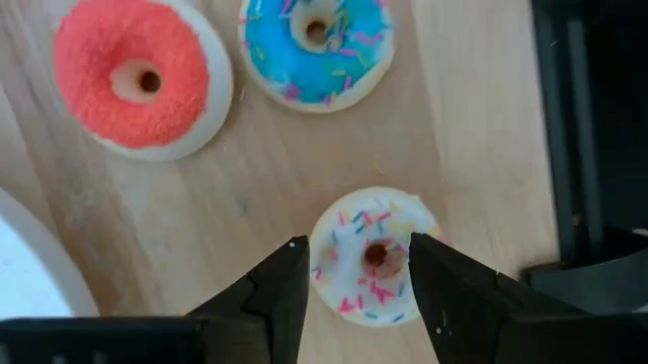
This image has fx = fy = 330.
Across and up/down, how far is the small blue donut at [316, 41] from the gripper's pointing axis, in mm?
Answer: It's 13 mm left and 63 mm up.
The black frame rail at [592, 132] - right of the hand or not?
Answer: Yes
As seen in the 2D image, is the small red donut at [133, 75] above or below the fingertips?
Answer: In the 2D image, the small red donut at [133, 75] is above the fingertips.
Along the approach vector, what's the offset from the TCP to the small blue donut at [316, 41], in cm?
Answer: About 1.5 cm.
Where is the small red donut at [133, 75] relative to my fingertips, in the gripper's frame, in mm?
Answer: The gripper should go 69 mm left, 53 mm up and 7 mm forward.
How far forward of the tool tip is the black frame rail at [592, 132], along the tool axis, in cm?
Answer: 3.1 cm more.
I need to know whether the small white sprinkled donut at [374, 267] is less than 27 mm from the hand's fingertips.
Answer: Yes
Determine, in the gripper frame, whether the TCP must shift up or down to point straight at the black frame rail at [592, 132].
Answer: Shift up.
